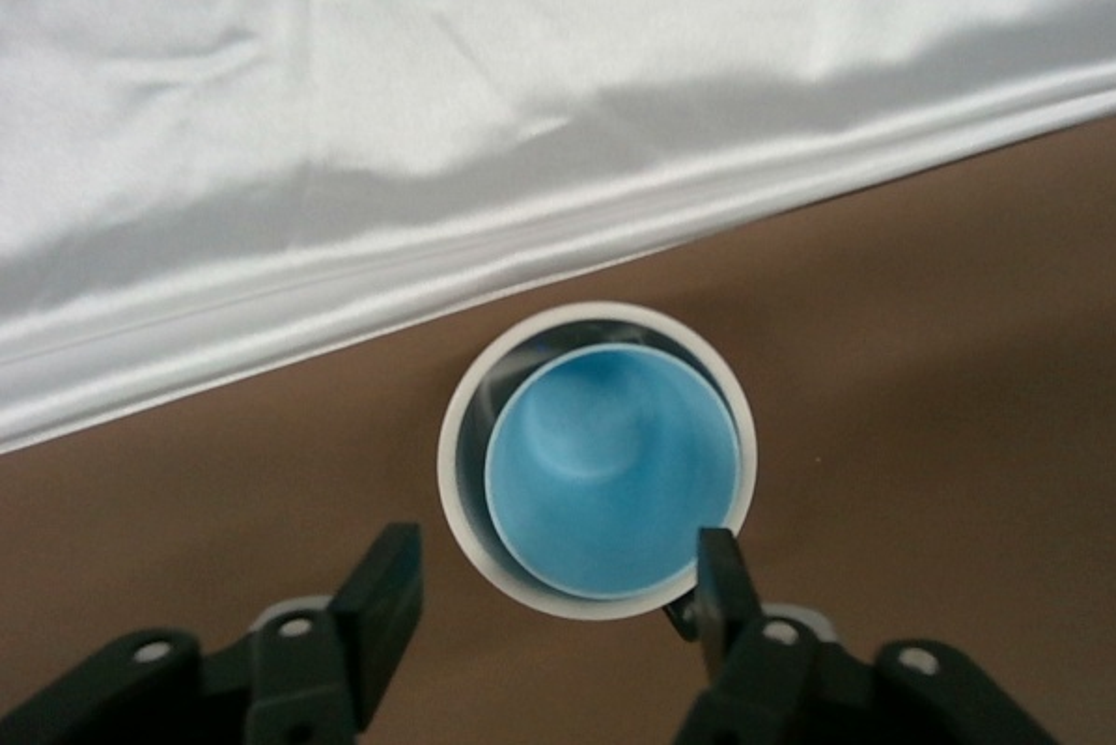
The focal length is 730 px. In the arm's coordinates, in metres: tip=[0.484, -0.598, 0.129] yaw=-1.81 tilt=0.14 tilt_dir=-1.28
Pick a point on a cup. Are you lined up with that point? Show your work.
Cup: pixel (607, 469)
Spot straight below the gripper: (544, 482)
Gap right in the image ≈ 0.024 m
Gap up in the image ≈ 0.000 m
Image right, in the arm's axes = (cos(yaw), sin(yaw)) = (cos(-1.81), sin(-1.81)) = (-0.237, -0.972)
Image up, in the arm's axes = (-sin(yaw), cos(yaw)) = (0.972, -0.237)
Move = gap right × image right + gap up × image up = 0.024 × (-0.237, -0.972) + 0.000 × (0.972, -0.237) = (-0.006, -0.023) m
New position = tip + move = (0.484, -0.598) + (-0.006, -0.023) = (0.478, -0.621) m
Distance to move = √((-0.006)² + (-0.023)²) = 0.024 m
Lined up (within 0.02 m)? 0.024 ≥ 0.02, so no
